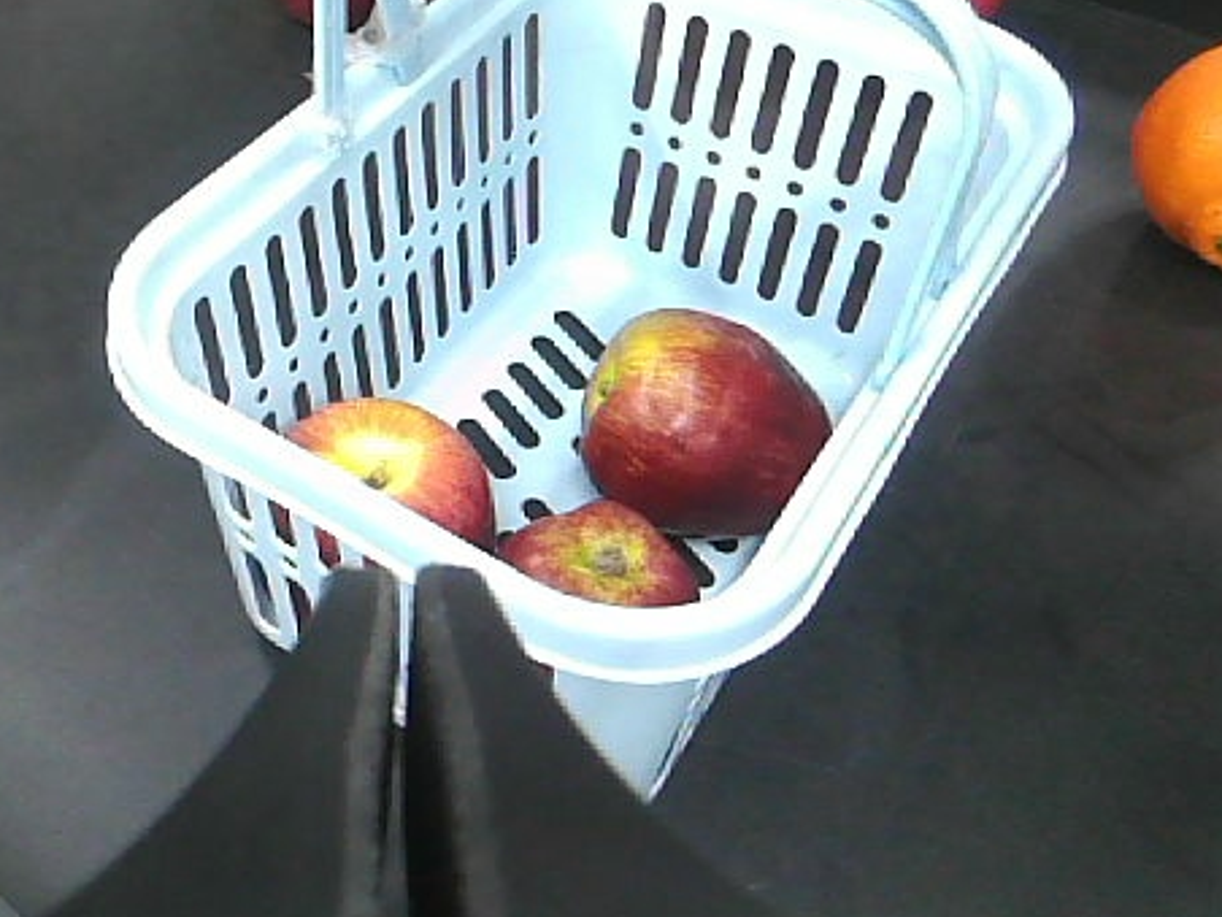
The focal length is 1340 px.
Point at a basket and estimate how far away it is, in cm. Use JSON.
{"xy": [688, 96], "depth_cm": 52.3}
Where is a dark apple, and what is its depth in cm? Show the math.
Location: (398, 447)
Edges: (325, 406), (489, 499)
Span in pixels = √((489 − 325)² + (499 − 406)²) = 189 px
Actual span ≈ 6.1 cm
Distance = focal length × actual span ÷ span in pixels = 1340 × 6.1 ÷ 189 = 43.2 cm
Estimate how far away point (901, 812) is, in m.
0.408
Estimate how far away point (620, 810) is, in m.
0.079
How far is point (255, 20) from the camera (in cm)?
72.3
